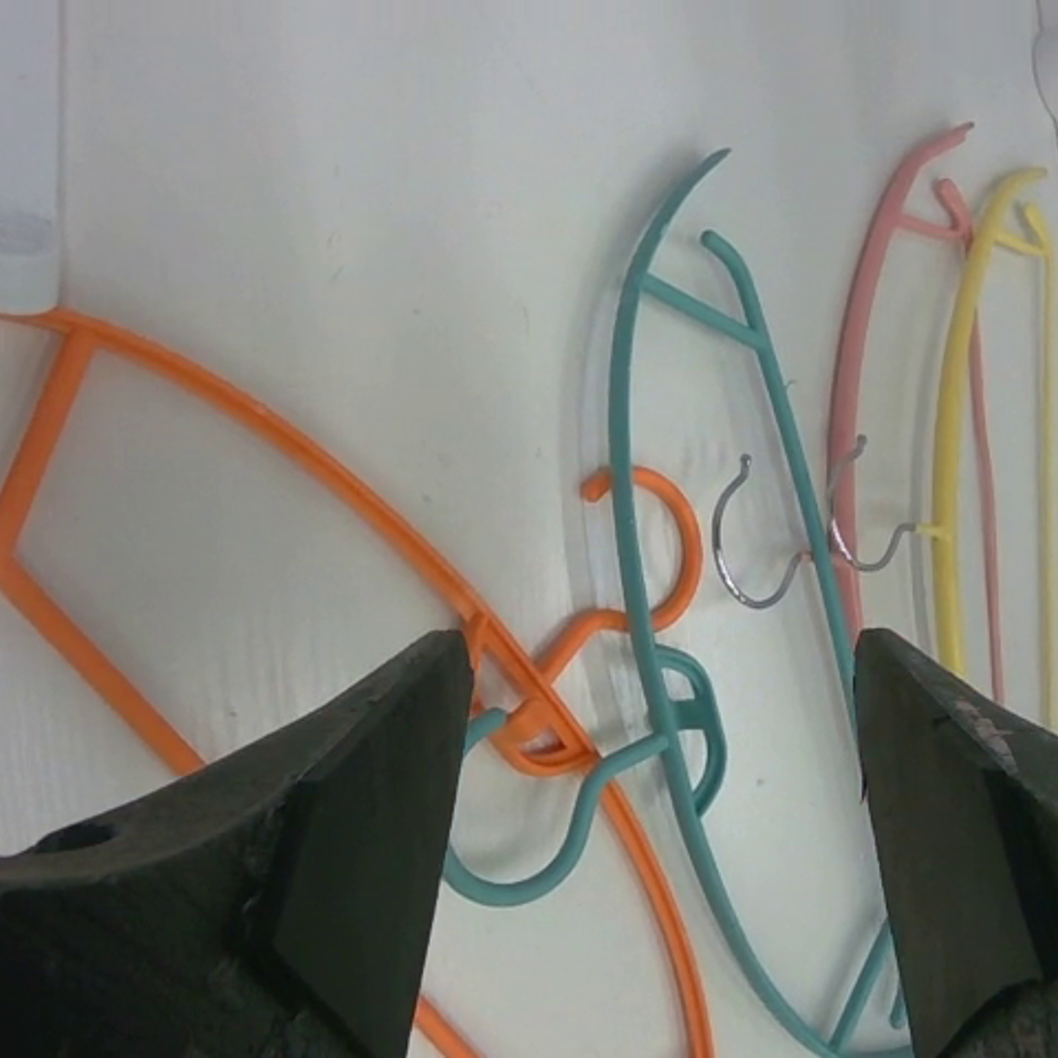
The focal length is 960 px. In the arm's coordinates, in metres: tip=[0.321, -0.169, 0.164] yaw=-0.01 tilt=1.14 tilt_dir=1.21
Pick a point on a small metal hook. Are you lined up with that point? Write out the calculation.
Small metal hook: pixel (757, 605)
Spot straight below the gripper: (337, 659)
Error right in the image ≈ 0.154 m
Error up in the image ≈ 0.021 m
Image right, in the arm's axes = (cos(yaw), sin(yaw)) = (cos(-0.01), sin(-0.01)) = (1.000, -0.010)
Image up, in the arm's axes = (-sin(yaw), cos(yaw)) = (0.010, 1.000)
Move = error right * image right + error up * image up = 0.154 * (1.000, -0.010) + 0.021 * (0.010, 1.000) = (0.154, 0.019) m
Target = tip + move = (0.321, -0.169) + (0.154, 0.019) = (0.475, -0.150) m
Length of the move = sqrt(0.154^2 + 0.019^2) = 0.155 m
Lined up (within 0.02 m)? 0.155 >= 0.02, so no
